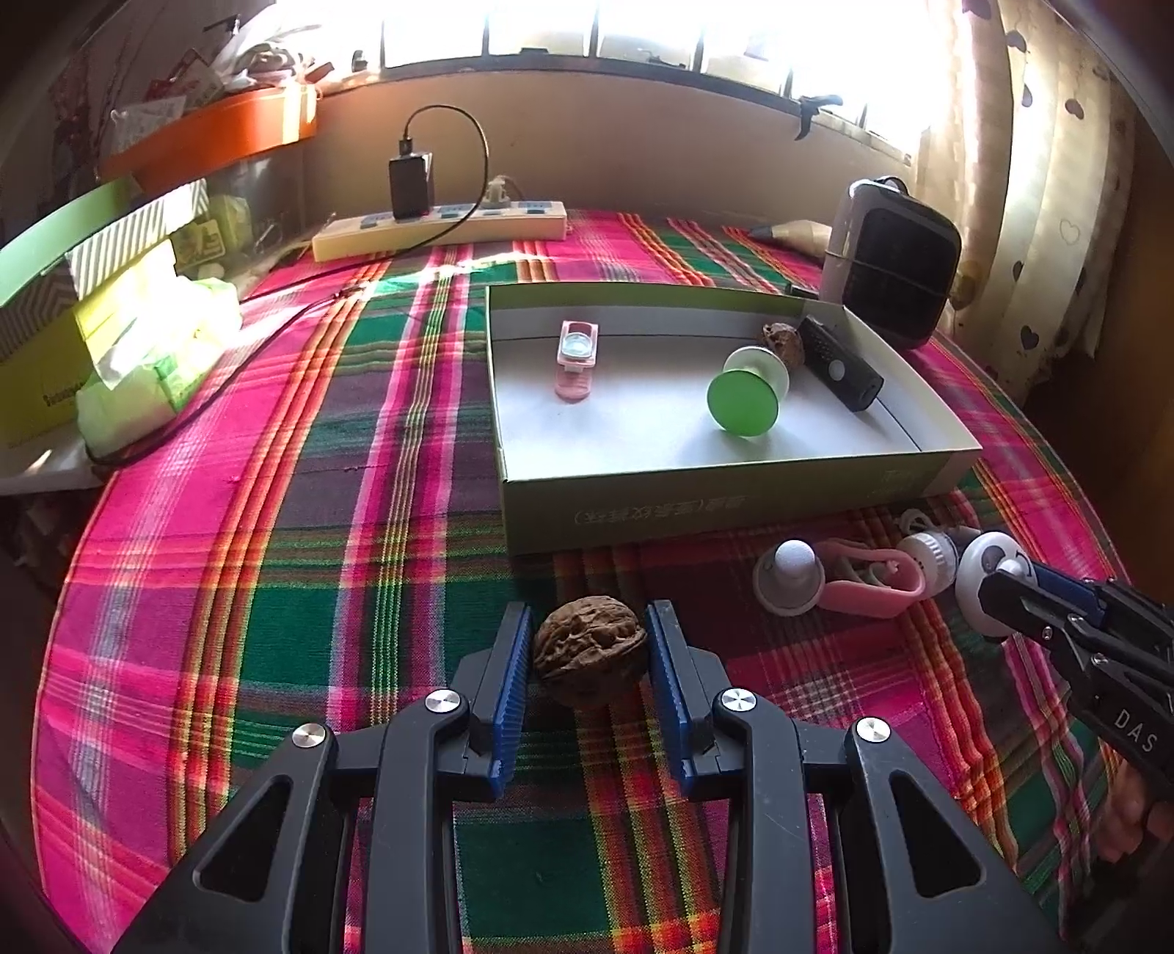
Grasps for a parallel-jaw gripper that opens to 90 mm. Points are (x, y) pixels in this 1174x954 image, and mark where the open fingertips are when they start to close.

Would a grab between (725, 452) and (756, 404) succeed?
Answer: Yes

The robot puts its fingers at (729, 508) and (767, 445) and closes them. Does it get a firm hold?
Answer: No

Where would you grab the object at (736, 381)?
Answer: [[685, 386], [795, 456]]

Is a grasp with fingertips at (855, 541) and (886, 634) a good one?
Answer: Yes

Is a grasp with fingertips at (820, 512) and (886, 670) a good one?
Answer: No

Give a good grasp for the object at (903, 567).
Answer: [[737, 593], [936, 628]]

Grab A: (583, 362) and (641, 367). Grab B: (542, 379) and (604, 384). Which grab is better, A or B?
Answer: B

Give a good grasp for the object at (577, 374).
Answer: [[536, 365], [615, 374]]

